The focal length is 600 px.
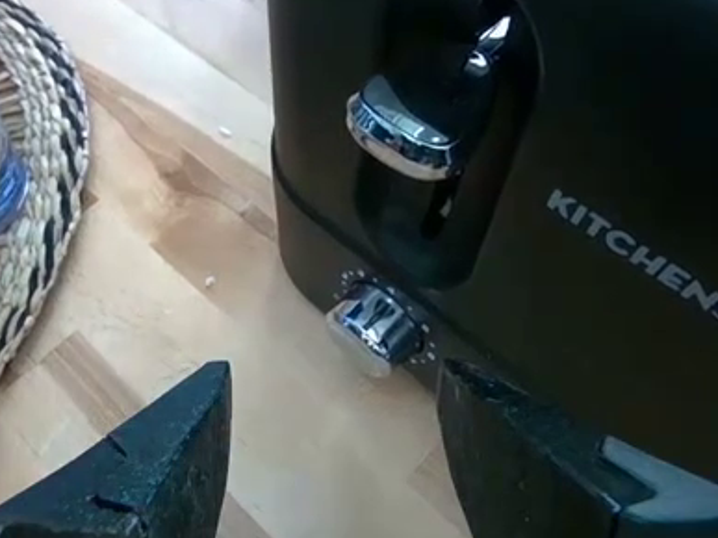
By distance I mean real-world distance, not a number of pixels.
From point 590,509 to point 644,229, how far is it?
52 mm

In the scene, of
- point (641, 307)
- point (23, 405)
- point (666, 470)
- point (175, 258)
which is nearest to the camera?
point (666, 470)

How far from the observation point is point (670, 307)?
0.107m

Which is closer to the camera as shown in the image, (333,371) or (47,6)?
(333,371)

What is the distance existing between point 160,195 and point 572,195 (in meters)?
0.193

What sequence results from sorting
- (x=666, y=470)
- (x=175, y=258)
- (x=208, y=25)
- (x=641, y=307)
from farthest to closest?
(x=208, y=25) > (x=175, y=258) > (x=641, y=307) > (x=666, y=470)

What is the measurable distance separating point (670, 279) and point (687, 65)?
0.035 metres

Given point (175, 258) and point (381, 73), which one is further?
point (175, 258)

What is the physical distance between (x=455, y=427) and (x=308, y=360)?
127mm

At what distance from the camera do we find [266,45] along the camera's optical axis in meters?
0.303

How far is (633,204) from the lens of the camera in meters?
0.100

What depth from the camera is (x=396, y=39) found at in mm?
114

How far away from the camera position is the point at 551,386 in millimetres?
149

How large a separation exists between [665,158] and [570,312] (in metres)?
0.042

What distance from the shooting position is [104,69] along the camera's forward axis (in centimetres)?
29.1

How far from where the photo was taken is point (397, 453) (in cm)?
20.7

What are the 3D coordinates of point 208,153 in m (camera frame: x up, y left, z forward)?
(0.052, 0.068, 0.268)

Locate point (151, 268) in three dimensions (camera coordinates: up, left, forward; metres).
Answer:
(0.000, 0.085, 0.237)

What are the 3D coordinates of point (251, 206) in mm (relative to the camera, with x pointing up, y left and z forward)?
(26, 46, 254)

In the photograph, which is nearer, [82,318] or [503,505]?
[503,505]

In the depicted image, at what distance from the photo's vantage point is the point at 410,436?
0.211m

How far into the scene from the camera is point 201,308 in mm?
230

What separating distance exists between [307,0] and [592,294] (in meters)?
0.080
